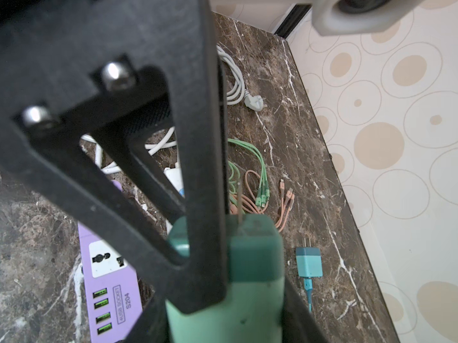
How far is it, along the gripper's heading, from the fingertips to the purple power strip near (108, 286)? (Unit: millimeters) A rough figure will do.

88

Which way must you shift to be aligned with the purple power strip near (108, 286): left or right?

left

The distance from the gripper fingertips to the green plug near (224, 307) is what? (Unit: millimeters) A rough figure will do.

27

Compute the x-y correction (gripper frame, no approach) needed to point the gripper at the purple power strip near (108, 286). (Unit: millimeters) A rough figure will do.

left by 121; down by 123

